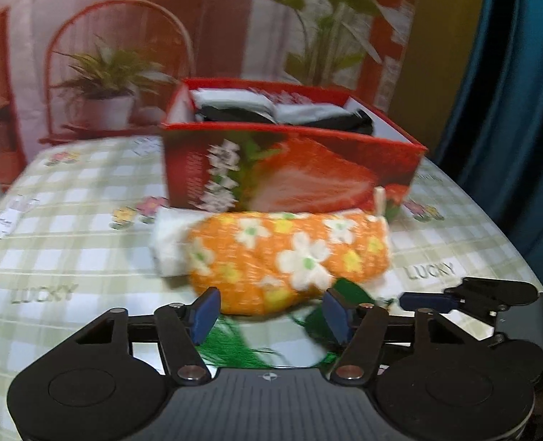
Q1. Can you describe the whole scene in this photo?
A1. A black gripper reaches over a table covered with a pale patterned cloth. On the table are a red open box holding dark and light items, a patterned piece of fabric, some white material and a small green object. Chairs and green plants can be seen in the background.

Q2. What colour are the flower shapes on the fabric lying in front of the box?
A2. The flower shapes are white.

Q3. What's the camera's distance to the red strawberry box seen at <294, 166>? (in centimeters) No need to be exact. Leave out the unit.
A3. 27

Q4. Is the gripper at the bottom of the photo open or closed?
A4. The gripper is open, with its two black fingers apart.

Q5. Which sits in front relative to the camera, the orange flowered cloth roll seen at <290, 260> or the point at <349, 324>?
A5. point at <349, 324>

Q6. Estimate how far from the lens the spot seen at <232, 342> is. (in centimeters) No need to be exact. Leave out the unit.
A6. 21

